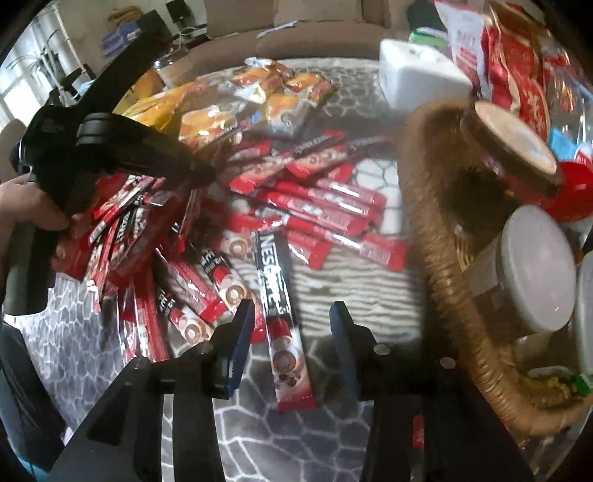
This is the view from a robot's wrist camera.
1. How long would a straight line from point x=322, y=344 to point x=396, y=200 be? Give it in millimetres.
143 millimetres
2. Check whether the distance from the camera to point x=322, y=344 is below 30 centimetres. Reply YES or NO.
YES
